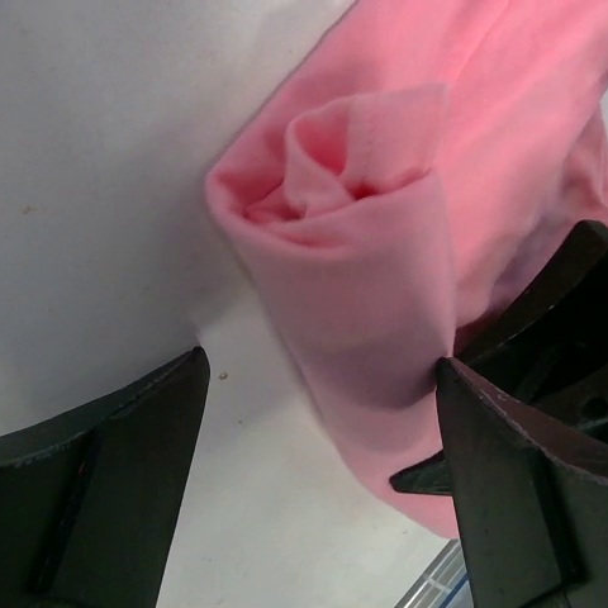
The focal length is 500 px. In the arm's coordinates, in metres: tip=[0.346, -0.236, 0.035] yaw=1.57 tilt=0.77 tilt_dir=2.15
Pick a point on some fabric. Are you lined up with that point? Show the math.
Fabric: at (419, 167)
Going straight down, the gripper lands at: (314, 361)
Error right in the picture ≈ 0.026 m
Error up in the picture ≈ 0.057 m
Picture right, in the arm's axes = (cos(yaw), sin(yaw)) = (cos(1.57), sin(1.57)) = (0.001, 1.000)
Picture up, in the arm's axes = (-sin(yaw), cos(yaw)) = (-1.000, 0.001)
Move = error right × picture right + error up × picture up = 0.026 × (0.001, 1.000) + 0.057 × (-1.000, 0.001) = (-0.057, 0.026) m
Target = tip + move = (0.346, -0.236) + (-0.057, 0.026) = (0.289, -0.210) m
Length of the move = √((-0.057)² + 0.026²) = 0.063 m
Lined up (within 0.02 m)? 0.063 ≥ 0.02, so no
